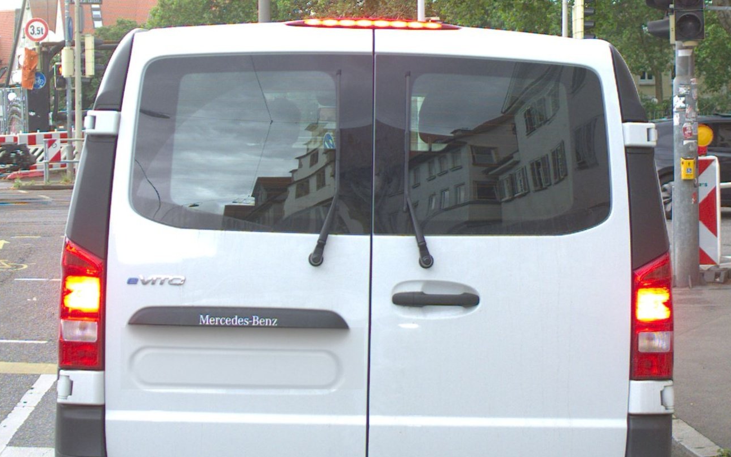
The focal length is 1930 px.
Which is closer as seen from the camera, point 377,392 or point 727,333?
point 377,392

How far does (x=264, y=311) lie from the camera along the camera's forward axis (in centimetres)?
544

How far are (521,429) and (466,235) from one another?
0.57m

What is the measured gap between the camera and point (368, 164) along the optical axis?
18.0ft

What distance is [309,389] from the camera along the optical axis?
5.44 m

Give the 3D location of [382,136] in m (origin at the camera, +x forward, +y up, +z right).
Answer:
(5.44, 0.26, 0.05)

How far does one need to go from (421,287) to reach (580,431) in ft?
2.00

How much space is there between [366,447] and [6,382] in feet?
21.1

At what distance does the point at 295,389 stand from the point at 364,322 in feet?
0.89

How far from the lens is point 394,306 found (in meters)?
5.43

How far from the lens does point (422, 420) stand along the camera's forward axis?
17.9ft

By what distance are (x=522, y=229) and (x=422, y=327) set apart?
1.29 ft

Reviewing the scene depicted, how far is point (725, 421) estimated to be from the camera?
9.82 meters

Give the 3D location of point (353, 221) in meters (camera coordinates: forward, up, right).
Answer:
(5.46, 0.02, -0.04)

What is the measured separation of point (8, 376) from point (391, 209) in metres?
6.79

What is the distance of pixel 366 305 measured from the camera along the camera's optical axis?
17.9 ft

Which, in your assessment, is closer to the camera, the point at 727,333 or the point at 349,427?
the point at 349,427

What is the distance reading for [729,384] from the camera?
11.2 meters

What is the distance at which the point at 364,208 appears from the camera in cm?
542

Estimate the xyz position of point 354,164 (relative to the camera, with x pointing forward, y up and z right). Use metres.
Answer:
(5.49, 0.18, -0.03)
